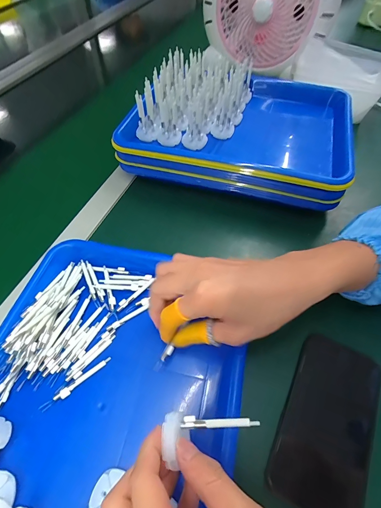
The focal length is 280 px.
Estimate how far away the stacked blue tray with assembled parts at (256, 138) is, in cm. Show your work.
Endpoints: (115, 129), (355, 175)
Physical span ~ 36.8 cm
Span in pixels = sqrt((355 - 115)**2 + (175 - 129)**2) = 244 px
Depth = focal length * physical span / span in pixels = 280 * 36.8 / 244 = 42.2 cm
